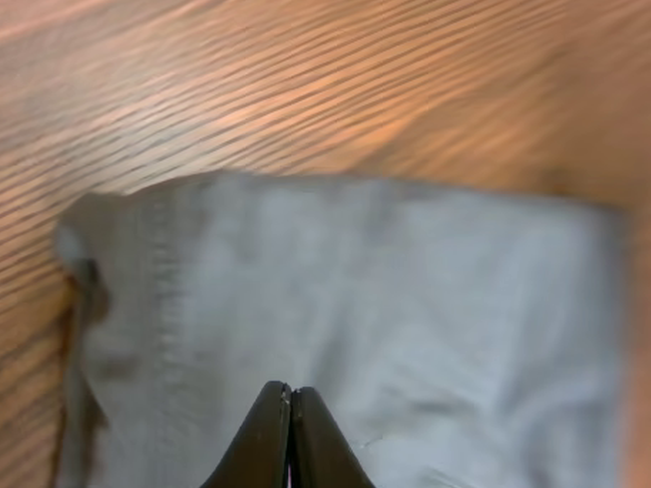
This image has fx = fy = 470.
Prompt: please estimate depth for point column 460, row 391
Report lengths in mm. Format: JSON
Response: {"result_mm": 237}

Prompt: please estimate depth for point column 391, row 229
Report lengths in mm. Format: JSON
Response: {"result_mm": 217}

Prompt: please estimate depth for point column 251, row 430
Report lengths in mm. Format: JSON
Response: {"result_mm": 71}

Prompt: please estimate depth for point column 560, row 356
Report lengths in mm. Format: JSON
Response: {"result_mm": 262}

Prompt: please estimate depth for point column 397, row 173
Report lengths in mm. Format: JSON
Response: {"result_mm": 231}

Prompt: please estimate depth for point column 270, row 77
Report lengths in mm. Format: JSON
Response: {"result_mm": 204}

